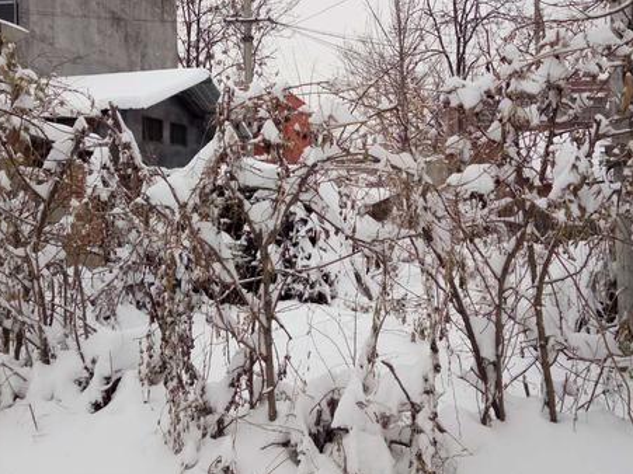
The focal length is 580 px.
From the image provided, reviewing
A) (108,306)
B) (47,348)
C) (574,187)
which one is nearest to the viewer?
(574,187)

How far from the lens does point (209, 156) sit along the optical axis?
9.37ft

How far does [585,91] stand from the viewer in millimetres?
2746

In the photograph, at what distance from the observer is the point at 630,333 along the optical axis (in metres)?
2.87

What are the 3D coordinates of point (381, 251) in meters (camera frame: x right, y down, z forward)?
(0.31, 0.07, 2.78)

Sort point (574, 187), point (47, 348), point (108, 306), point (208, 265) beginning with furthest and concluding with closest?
point (108, 306) → point (47, 348) → point (208, 265) → point (574, 187)

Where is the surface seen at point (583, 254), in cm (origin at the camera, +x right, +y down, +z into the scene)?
(142, 9, 314)

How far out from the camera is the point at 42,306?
351 cm

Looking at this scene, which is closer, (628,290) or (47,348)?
(47,348)

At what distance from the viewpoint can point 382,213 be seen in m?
3.03

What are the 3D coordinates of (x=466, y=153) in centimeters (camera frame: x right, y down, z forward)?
(67, -38, 259)

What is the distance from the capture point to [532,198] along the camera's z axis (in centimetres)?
248

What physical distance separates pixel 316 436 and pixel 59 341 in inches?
75.9

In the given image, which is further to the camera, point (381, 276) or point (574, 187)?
point (381, 276)

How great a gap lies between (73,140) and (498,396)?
2730mm

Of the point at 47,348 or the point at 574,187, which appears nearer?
the point at 574,187

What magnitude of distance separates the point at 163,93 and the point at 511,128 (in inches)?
388

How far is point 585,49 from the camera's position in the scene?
248 cm

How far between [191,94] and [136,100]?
12.3ft

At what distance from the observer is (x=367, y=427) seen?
8.03 ft

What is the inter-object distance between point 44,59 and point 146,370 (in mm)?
12855

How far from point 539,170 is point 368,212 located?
81 centimetres

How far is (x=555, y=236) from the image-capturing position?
2.58m
